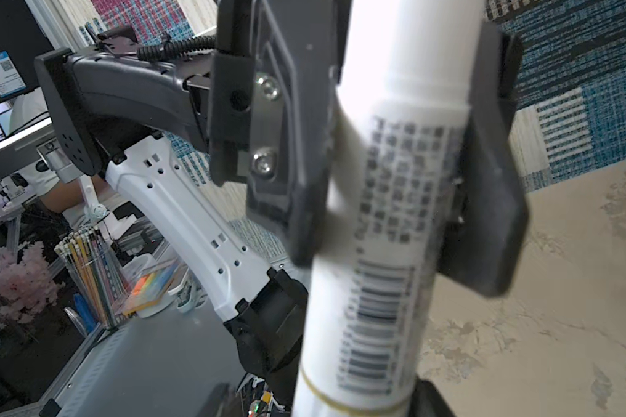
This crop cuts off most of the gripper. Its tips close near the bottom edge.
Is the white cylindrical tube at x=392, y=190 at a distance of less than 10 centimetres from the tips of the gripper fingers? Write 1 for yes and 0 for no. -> 1
